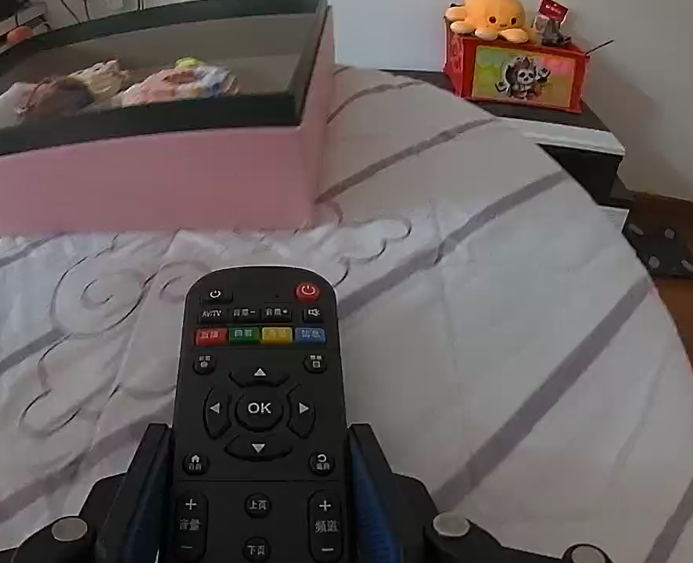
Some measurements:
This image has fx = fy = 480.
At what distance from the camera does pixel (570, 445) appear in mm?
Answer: ~123mm
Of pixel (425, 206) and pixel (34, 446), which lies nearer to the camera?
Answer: Pixel (34, 446)
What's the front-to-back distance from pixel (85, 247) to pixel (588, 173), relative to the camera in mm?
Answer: ~814mm
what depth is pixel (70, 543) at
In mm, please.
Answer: ~60mm
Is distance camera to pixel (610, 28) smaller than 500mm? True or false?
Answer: False
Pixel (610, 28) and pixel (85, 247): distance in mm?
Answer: ~1439mm
